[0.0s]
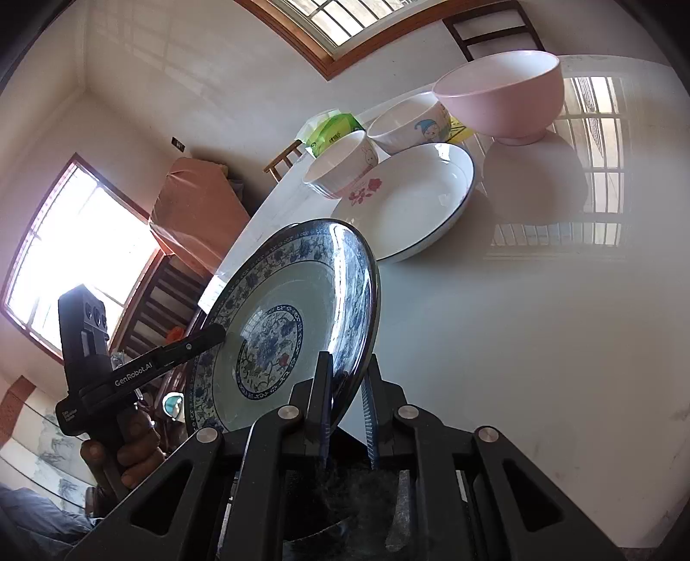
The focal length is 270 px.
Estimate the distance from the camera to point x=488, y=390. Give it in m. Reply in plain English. The range from the camera to point x=488, y=390 is 0.115 m.
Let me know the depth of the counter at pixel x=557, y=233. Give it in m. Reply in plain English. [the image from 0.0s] Looking through the camera, the counter at pixel x=557, y=233 is about 0.125 m away.
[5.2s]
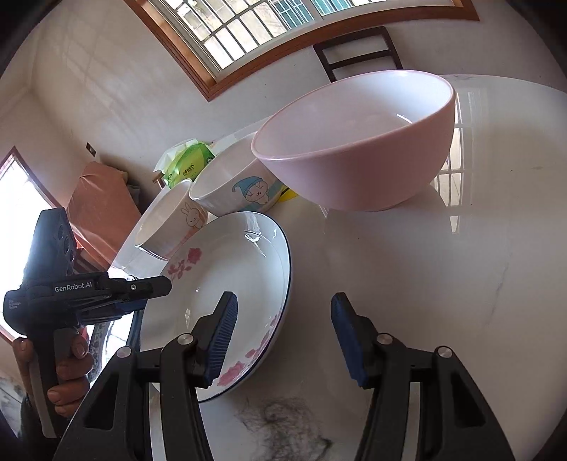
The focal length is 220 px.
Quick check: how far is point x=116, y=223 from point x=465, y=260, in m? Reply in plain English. Going straight from point x=116, y=223 to point x=465, y=260 covers 2.312 m.
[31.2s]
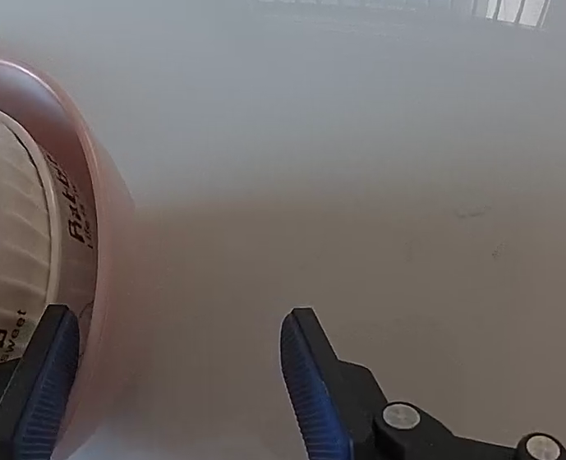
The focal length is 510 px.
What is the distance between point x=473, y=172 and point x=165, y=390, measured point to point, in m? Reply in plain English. The segment joining point x=473, y=172 and point x=165, y=390 has a length of 0.133 m.
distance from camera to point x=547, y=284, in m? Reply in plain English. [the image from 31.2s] From the look of it, point x=547, y=284 is 0.156 m from the camera.
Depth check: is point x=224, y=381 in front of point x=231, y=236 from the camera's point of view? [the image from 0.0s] Yes
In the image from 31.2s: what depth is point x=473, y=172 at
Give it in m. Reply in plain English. The estimated depth of point x=473, y=172 from the camera is 0.170 m.
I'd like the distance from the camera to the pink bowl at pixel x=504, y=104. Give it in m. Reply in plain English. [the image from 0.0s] The pink bowl at pixel x=504, y=104 has a depth from the camera of 0.126 m.
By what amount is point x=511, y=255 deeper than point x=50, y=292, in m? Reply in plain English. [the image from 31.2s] Point x=511, y=255 sits deeper in the scene than point x=50, y=292, by 0.049 m.
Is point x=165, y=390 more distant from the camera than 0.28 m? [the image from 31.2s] No
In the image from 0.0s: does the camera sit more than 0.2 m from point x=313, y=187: Yes
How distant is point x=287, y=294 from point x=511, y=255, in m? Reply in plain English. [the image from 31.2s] Taking depth into account, point x=511, y=255 and point x=287, y=294 are 0.079 m apart.
